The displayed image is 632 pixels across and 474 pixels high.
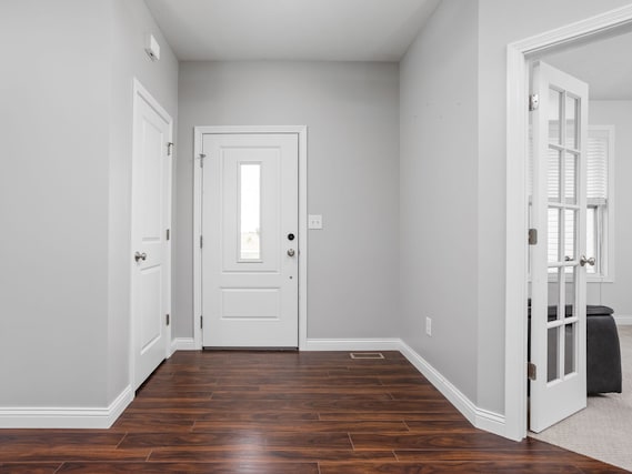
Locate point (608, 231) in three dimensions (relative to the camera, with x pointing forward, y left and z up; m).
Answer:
(5.02, -3.49, 0.07)

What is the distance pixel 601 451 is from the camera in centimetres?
208

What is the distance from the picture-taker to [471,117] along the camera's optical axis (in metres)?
2.40

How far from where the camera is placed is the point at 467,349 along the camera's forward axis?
247 cm

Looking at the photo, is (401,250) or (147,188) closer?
(147,188)

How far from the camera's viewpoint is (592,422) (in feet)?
7.87

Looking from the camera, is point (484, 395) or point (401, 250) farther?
point (401, 250)

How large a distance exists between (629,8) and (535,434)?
6.92 ft

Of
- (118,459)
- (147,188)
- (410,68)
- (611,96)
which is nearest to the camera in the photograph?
(118,459)

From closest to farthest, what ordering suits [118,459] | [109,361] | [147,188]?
[118,459] → [109,361] → [147,188]

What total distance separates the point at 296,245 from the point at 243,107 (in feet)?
4.49

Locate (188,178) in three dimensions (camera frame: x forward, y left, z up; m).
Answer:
(3.74, 1.18, 0.55)

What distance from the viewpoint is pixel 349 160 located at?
3810 millimetres

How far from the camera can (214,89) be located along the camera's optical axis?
3.74 metres

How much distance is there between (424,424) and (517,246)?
112 cm

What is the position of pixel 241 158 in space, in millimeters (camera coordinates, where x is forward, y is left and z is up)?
(3771, 694, 733)

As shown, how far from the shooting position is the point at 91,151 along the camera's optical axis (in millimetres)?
2220

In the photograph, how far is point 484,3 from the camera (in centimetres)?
226

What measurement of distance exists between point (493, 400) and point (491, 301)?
54 cm

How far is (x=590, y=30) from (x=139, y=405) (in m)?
3.17

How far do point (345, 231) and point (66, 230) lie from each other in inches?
90.7

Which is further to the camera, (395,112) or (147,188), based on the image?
(395,112)

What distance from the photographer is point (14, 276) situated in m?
2.19
